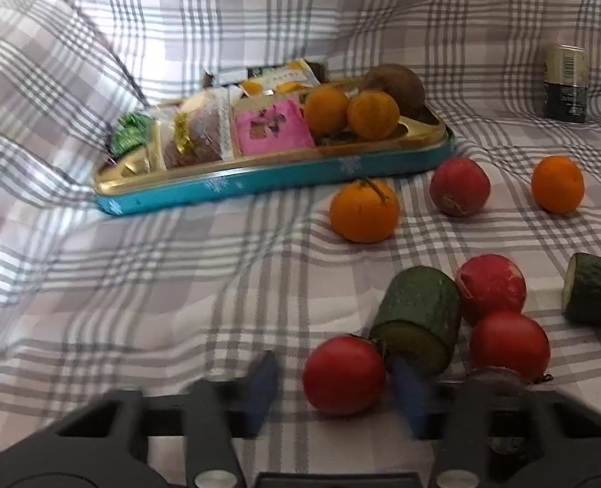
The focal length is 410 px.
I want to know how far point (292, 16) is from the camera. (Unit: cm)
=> 40.2 centimetres
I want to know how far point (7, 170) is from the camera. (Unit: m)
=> 0.285 metres
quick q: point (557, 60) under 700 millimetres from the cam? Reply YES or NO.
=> YES
